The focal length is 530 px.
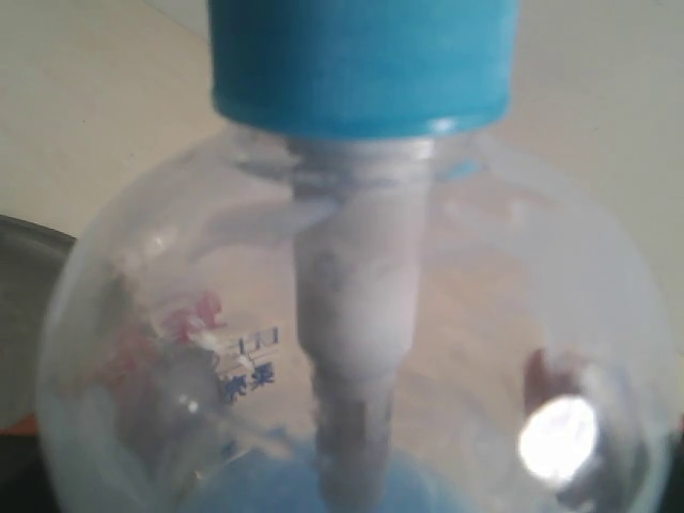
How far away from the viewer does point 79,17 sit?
0.487m

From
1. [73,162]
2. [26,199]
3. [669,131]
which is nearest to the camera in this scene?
[26,199]

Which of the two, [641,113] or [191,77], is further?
[191,77]

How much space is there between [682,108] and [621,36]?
67mm

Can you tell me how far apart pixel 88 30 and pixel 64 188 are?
0.776ft

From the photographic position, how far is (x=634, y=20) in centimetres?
37.2

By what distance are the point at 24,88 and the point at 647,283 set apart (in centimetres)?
49.6

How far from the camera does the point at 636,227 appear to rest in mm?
423

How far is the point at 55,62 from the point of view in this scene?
41.1 cm

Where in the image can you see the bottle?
(353, 320)

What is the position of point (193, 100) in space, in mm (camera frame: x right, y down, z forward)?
(-125, -115, 449)

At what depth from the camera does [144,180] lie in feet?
1.136

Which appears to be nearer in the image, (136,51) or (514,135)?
(514,135)

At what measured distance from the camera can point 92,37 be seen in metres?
0.466

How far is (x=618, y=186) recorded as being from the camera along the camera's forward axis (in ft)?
1.374

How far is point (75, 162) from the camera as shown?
33.0 centimetres

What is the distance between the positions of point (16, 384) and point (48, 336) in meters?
0.025

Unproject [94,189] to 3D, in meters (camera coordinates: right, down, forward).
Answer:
(-0.148, -0.028, 0.319)
